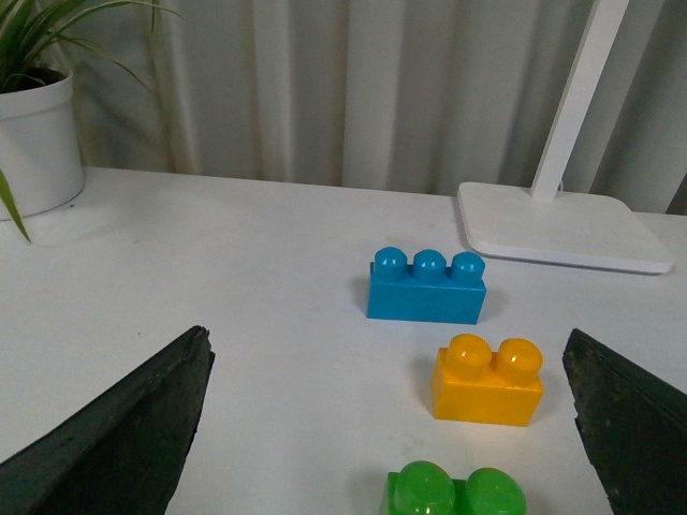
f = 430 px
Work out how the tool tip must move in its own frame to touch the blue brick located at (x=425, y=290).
Right by 5.7 cm; down by 12.7 cm; forward by 21.4 cm.
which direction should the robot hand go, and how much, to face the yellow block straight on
Right by 7.6 cm; down by 13.3 cm.
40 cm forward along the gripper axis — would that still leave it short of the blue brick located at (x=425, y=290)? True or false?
False.
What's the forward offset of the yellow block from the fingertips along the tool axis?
Around 11.4 cm.
